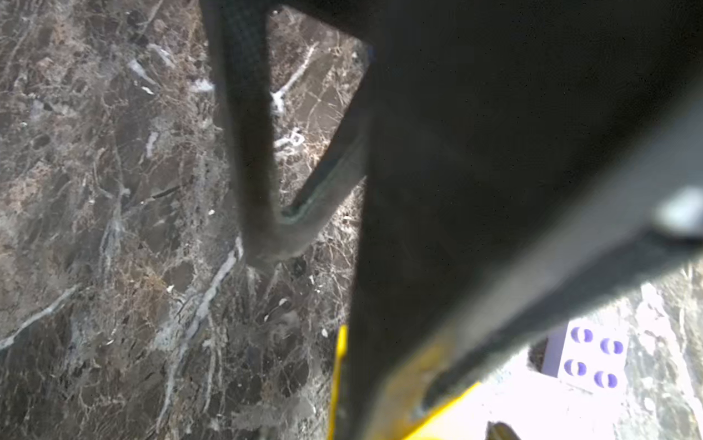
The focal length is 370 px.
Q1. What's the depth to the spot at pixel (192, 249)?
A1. 22.6 centimetres

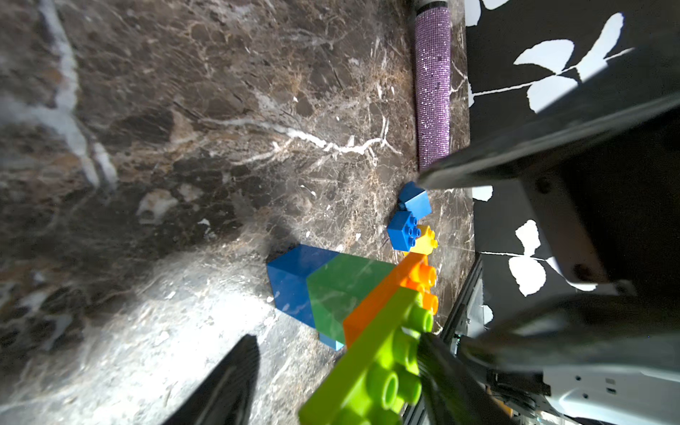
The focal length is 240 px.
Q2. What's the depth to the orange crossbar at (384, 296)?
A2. 10.6 centimetres

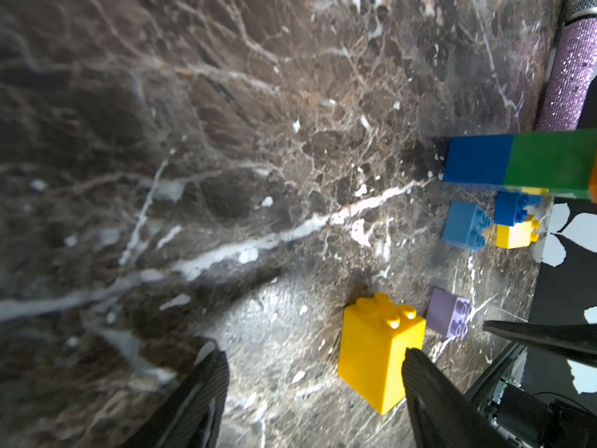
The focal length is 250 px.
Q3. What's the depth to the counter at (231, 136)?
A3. 8.7 centimetres

